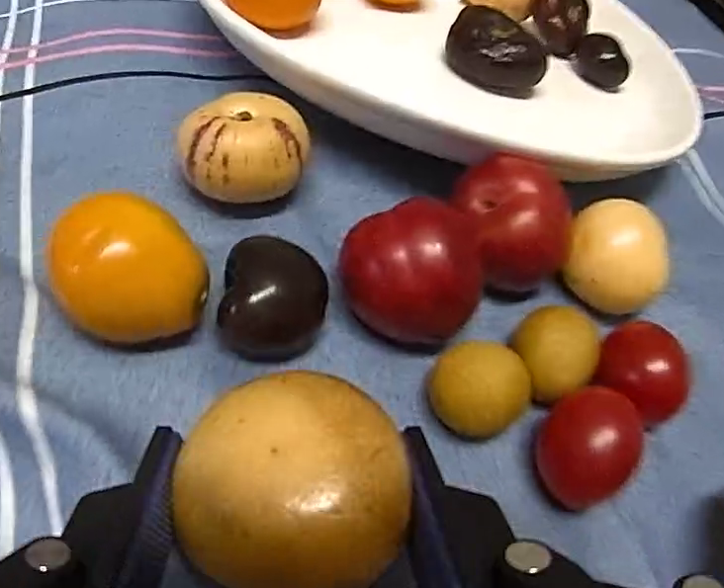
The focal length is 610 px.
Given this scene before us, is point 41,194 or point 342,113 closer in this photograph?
point 41,194

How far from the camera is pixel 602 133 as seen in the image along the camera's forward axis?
26.0 centimetres

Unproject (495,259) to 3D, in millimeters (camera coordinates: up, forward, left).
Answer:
(10, 174, -39)

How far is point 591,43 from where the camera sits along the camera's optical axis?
10.98 inches

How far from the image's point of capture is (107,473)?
0.125 m

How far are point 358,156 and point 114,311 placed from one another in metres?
0.114

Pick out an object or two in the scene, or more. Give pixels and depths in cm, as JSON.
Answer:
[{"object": "smooth white oval plate", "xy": [633, 133], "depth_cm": 26.1}, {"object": "round tan fruit", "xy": [292, 489], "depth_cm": 9.5}]

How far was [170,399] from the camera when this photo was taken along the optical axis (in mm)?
142

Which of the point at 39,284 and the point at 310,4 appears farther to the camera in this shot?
the point at 310,4

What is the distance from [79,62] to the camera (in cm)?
21.2

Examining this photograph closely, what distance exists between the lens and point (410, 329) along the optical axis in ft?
0.518

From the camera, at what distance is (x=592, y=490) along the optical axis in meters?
0.139

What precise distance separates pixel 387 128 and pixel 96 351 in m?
0.115

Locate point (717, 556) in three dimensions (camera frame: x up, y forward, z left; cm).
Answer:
(-7.9, 15.0, -11.1)

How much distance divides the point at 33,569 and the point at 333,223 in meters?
0.145

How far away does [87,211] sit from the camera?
0.133 meters

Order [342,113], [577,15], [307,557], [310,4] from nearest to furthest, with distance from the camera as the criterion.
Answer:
[307,557], [342,113], [310,4], [577,15]

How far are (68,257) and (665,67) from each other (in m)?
0.301
